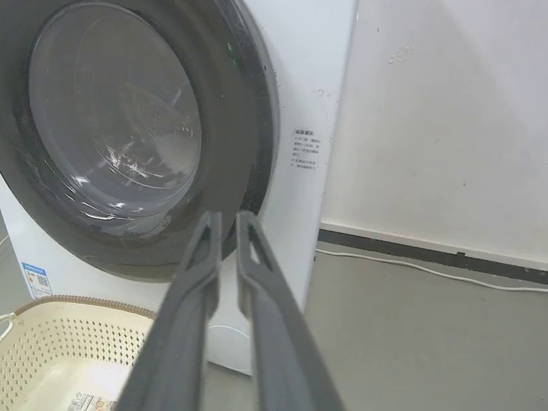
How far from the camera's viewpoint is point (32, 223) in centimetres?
55.8

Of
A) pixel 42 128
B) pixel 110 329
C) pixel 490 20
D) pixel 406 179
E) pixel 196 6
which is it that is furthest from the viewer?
pixel 406 179

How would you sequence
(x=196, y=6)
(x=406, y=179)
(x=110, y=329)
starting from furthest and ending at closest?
1. (x=406, y=179)
2. (x=110, y=329)
3. (x=196, y=6)

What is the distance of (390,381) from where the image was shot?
0.668 meters

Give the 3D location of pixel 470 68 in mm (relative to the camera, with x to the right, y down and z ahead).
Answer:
(439, -310, 790)

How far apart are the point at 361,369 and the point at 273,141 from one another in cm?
55.3

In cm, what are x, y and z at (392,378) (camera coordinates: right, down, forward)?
(23.2, 34.2, 67.7)

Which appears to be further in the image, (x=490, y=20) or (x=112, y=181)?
(x=490, y=20)

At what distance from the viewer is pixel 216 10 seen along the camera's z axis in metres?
0.307

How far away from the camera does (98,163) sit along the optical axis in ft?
1.711

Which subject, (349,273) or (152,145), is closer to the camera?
(152,145)

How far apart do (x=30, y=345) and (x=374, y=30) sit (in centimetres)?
99.5

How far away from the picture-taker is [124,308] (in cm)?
55.3

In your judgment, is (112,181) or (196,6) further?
(112,181)

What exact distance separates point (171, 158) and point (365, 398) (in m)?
0.562

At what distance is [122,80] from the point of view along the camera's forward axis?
437 millimetres

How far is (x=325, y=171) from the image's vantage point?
1.300 feet

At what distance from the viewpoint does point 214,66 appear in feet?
1.109

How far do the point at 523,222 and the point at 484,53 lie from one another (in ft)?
1.450

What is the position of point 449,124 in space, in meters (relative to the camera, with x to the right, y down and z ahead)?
(0.419, -0.196, 0.849)

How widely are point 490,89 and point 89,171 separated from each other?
2.892 ft

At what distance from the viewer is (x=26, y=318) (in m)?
0.518

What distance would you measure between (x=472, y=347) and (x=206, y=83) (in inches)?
31.16
